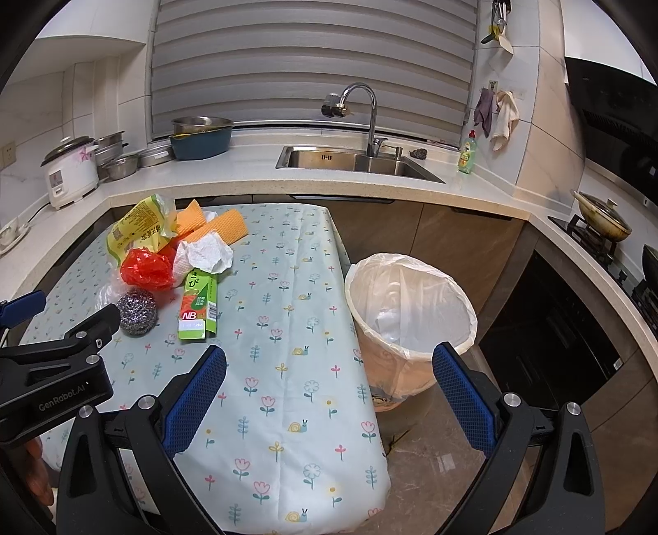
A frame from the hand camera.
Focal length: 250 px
The spot at pixel x=229, y=374 is less than 10 cm from camera, true? No
The spot at pixel x=268, y=377 is how far from the camera? Approx. 27.1 cm
Please report the distance between the lens and the spot at pixel x=439, y=412. Approx. 93.6 cm
Is the spot at pixel x=431, y=422 nearer the camera than the spot at pixel x=426, y=407, or is it the reverse? The spot at pixel x=426, y=407
What depth would a depth sensor at the camera report for the spot at pixel x=337, y=345? Approx. 31.7 cm
Find the depth of the spot at pixel x=422, y=186. Approx. 71.3 cm
I want to know how far the spot at pixel x=337, y=345 is from the spot at pixel x=439, y=412. Approx. 92.7 cm
